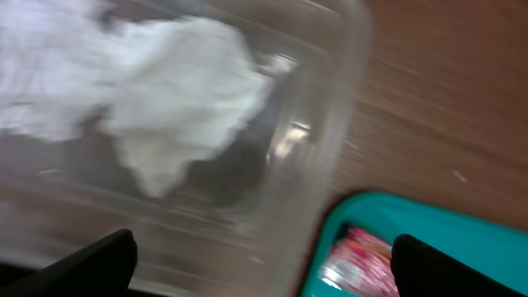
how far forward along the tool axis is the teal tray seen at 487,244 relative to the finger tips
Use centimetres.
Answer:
About 13.5 centimetres
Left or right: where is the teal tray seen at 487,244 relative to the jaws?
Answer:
Right
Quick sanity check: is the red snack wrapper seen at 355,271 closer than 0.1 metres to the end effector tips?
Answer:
Nope
